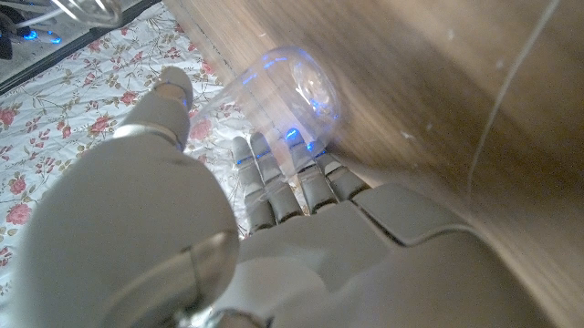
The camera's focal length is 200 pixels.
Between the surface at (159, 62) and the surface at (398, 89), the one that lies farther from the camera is the surface at (159, 62).
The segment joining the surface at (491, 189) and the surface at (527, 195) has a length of 9 mm.
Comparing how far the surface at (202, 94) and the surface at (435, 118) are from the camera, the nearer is the surface at (435, 118).
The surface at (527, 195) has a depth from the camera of 62 mm.
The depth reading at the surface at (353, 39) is 85 mm.
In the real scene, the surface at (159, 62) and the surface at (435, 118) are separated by 860 mm, point to point.
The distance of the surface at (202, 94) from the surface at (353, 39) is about 675 mm.
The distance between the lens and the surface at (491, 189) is 71 mm.
